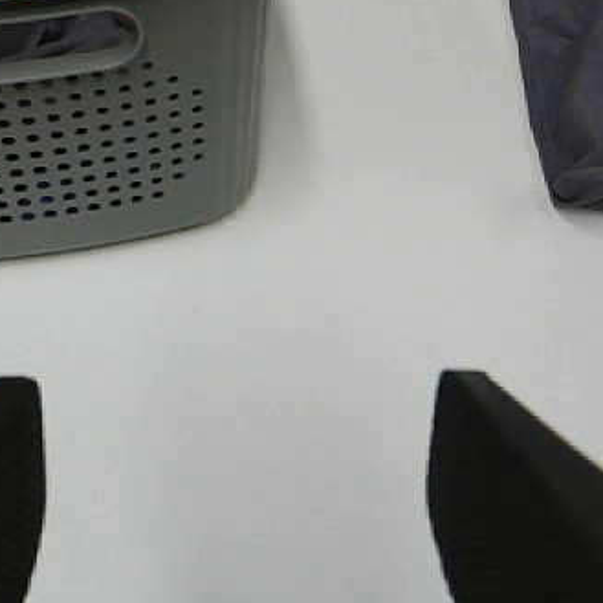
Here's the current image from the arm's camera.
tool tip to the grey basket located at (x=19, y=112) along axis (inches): 10.1
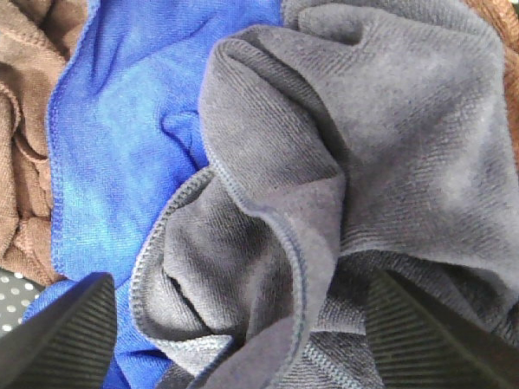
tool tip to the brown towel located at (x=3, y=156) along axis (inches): 4.8
